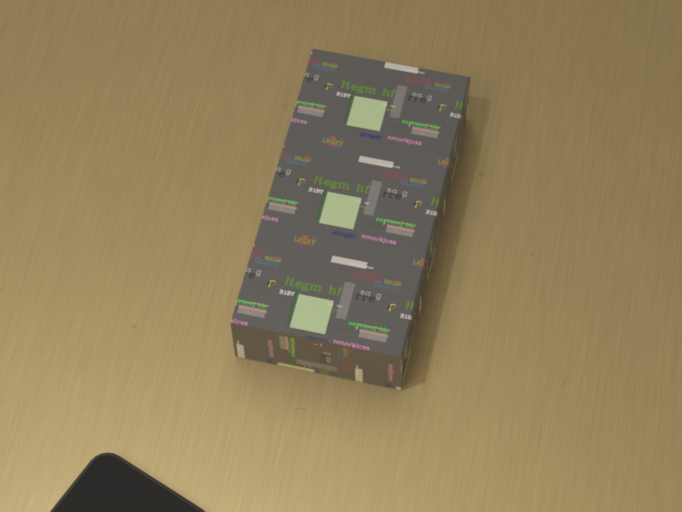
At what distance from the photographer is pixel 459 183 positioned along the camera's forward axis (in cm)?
100.0

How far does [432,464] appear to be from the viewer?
0.916 m

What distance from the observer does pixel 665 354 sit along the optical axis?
94.5cm

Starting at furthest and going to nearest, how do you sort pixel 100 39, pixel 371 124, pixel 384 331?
pixel 100 39 → pixel 371 124 → pixel 384 331

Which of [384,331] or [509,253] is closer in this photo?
[384,331]

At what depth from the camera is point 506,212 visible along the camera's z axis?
38.98 inches

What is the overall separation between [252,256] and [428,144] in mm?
114

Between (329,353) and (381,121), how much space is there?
0.136m

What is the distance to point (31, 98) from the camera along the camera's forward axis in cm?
103.4

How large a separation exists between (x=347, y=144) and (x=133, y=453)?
0.649 feet

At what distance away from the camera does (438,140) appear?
96.8cm

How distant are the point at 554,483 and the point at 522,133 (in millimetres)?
211

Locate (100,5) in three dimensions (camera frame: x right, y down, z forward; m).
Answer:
(-0.141, -0.147, 1.066)

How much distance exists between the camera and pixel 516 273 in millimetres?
971

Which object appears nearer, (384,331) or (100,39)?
(384,331)

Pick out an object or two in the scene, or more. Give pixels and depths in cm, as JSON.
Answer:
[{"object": "box", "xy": [352, 220], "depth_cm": 94.4}]

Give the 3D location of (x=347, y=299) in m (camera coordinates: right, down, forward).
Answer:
(0.003, 0.022, 0.920)

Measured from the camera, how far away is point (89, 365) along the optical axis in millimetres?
947
